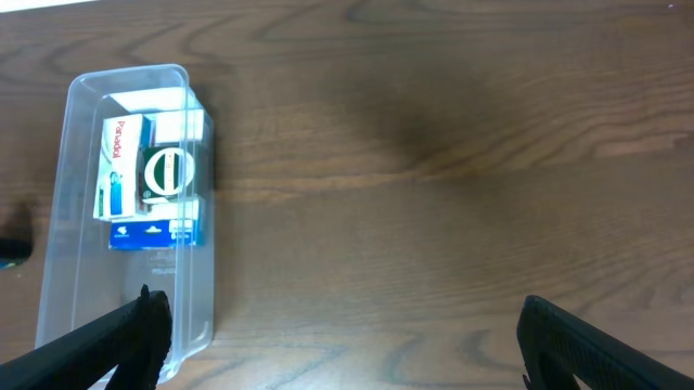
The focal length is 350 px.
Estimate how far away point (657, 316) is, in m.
0.383
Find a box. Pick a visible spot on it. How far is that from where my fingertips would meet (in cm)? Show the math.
Where the fingertips would meet: pixel (343, 322), depth ≈ 9.5 cm
Box: pixel (119, 204), depth ≈ 38.2 cm
Ahead = object depth − fingertip depth = 38.2 − 9.5 = 28.7 cm
Right of the fingertips ≈ -24.5 cm
Down from the fingertips ≈ -2.3 cm
Total distance = √(ahead² + right² + down²) = √(28.7² + (-24.5)² + (-2.3)²) = 37.8 cm
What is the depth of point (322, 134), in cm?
45.8
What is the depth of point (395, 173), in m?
0.440
